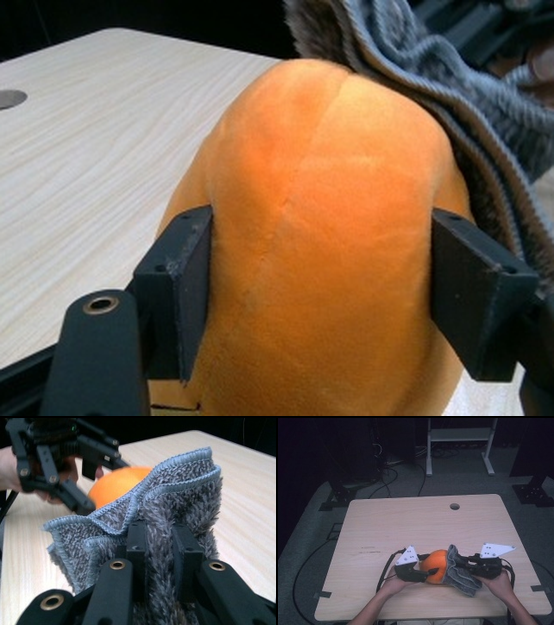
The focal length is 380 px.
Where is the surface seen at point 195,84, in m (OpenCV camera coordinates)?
(-0.091, -0.137, 0.417)

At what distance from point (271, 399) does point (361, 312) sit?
0.99 inches

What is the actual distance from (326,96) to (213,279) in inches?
1.94

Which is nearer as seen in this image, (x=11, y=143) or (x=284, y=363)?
(x=284, y=363)

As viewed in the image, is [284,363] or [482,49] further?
[482,49]

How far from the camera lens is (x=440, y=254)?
0.277ft

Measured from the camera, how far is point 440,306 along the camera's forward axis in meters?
0.083

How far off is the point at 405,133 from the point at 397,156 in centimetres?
1.9

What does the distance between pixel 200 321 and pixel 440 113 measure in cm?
10.4

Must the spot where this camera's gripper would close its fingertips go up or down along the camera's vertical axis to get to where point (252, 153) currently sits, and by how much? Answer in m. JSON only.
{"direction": "up", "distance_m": 0.020}

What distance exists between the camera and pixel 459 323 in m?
0.076

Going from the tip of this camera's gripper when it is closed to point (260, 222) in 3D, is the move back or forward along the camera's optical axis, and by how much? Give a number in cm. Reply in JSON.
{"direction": "back", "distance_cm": 3.4}

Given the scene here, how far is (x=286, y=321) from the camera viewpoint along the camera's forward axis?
0.250 feet

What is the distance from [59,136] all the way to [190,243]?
0.309 m

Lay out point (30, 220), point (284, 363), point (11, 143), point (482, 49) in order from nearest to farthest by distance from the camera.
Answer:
point (284, 363), point (482, 49), point (30, 220), point (11, 143)

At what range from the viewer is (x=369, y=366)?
0.251ft

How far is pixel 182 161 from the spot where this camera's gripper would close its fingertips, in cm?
21.3

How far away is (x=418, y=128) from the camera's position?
0.107 m

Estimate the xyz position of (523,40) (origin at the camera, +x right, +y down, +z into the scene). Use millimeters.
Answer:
(102, -69, 152)

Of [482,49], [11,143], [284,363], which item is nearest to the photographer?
[284,363]

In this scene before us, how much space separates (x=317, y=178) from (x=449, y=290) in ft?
0.122

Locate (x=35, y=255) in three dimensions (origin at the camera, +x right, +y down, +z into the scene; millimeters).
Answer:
(-143, 28, 223)

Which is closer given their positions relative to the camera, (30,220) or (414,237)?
(414,237)

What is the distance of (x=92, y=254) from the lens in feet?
0.741

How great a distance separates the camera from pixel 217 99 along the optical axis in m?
0.390

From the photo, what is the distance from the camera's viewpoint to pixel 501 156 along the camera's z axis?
0.127 meters

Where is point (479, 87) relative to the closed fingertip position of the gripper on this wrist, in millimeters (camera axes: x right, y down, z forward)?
(62, -51, 22)
